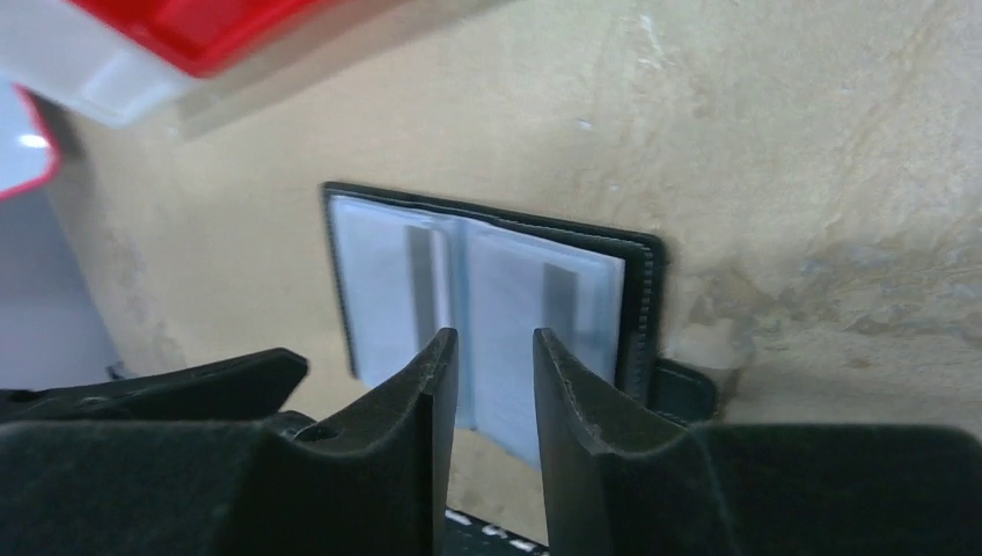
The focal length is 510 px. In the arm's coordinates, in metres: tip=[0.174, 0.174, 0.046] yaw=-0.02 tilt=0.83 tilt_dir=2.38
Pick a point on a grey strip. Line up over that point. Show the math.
Grey strip: pixel (420, 248)
Where the gripper would land: (546, 308)
Gap right in the picture ≈ -0.055 m
Gap up in the picture ≈ 0.011 m
Picture right, in the arm's axes = (cos(yaw), sin(yaw)) = (cos(-0.02), sin(-0.02)) = (1.000, -0.020)
Picture up, in the arm's axes = (-sin(yaw), cos(yaw)) = (0.020, 1.000)
Move = gap right × picture right + gap up × picture up = -0.055 × (1.000, -0.020) + 0.011 × (0.020, 1.000) = (-0.055, 0.012) m
Goal = tip + move = (0.174, 0.174) + (-0.055, 0.012) = (0.119, 0.186) m
Length of the move = √((-0.055)² + 0.012²) = 0.056 m
Already lined up (within 0.02 m)? 0.056 ≥ 0.02, so no
